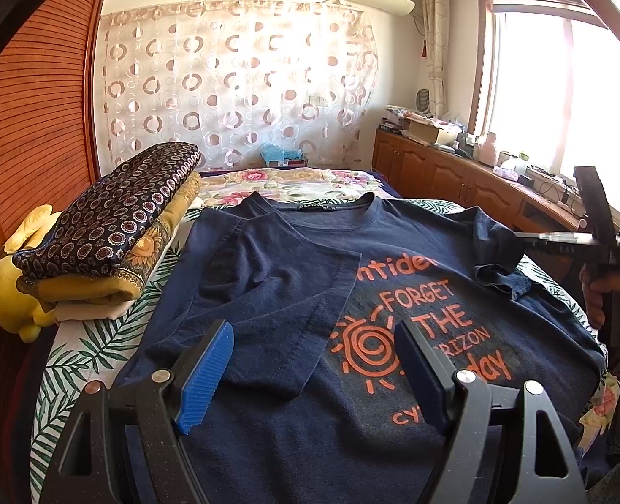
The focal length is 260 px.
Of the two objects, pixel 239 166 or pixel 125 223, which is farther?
pixel 239 166

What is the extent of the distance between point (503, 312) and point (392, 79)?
241.5 centimetres

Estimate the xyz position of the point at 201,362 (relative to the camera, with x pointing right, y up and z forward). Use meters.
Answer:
(-0.039, -0.039, 0.081)

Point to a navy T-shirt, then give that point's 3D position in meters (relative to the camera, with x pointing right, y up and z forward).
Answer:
(277, 295), at (-0.030, -0.040, 0.238)

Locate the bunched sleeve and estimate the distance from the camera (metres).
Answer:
[494, 253], 0.294 metres

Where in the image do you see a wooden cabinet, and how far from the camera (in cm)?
(463, 180), 138.6 cm

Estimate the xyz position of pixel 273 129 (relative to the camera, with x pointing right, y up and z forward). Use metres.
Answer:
(-0.293, 0.981, 1.921)

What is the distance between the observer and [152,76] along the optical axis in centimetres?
134.6

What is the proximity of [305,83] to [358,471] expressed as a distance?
7.273 feet

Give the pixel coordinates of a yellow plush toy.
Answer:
(5, 295)

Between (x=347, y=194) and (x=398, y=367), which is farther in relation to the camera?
(x=347, y=194)

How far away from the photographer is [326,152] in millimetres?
2135

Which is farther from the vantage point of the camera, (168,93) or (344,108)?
(344,108)

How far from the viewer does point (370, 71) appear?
181.8cm

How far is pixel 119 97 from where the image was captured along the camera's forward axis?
4.331ft

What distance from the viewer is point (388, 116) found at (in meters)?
2.010

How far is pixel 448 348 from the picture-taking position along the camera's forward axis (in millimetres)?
198

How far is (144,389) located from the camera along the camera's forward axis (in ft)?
0.197

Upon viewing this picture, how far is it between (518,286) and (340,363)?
27.0 centimetres

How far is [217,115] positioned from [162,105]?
0.459m

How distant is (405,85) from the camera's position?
77.59 inches
